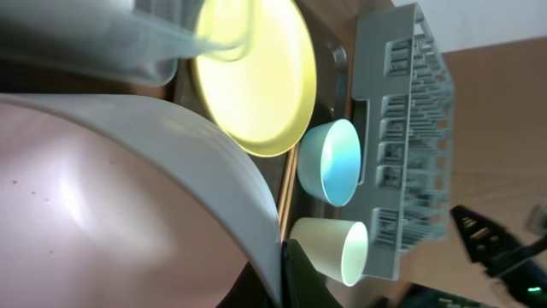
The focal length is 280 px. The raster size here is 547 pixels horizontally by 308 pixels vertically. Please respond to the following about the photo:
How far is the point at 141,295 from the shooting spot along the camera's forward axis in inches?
5.30

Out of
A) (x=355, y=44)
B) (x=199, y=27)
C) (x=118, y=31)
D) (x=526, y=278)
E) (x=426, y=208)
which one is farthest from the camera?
(x=426, y=208)

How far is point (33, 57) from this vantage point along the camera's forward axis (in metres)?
0.161

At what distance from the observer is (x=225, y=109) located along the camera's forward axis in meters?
0.275

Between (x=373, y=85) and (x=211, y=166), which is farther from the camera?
(x=373, y=85)

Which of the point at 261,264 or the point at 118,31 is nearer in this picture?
the point at 261,264

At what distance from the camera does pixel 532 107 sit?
0.793m

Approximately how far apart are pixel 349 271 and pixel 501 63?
35.16 inches

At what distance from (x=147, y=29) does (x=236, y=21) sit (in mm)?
99

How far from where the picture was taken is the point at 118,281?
0.133 metres

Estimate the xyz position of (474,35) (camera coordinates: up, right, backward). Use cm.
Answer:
(35.9, 59.9, -82.6)

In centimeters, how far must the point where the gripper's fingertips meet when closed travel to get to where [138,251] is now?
8.2

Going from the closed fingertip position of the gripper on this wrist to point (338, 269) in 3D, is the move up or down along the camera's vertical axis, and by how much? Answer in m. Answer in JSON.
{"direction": "down", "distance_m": 0.097}

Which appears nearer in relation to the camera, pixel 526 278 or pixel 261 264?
pixel 261 264

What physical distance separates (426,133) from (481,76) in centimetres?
27.5

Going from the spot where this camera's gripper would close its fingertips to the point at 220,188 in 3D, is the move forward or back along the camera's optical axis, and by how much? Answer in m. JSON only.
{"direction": "back", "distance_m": 0.023}

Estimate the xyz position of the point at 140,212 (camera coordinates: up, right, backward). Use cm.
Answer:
(-2.9, -6.7, -13.8)

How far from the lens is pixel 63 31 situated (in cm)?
16.8

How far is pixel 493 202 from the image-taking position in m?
0.840

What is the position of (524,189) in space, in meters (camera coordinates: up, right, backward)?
(-0.100, 0.721, -0.796)

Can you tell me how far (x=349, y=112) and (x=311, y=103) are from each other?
15.7 centimetres

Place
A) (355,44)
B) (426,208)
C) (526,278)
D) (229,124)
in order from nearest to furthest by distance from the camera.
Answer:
(229,124) → (526,278) → (355,44) → (426,208)

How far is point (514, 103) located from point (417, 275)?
2.108 feet

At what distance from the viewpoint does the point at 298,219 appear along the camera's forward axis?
15.23 inches

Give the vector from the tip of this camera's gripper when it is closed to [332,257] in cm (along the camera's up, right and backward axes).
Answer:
(-8.5, 6.7, -22.6)

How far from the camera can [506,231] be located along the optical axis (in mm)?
385
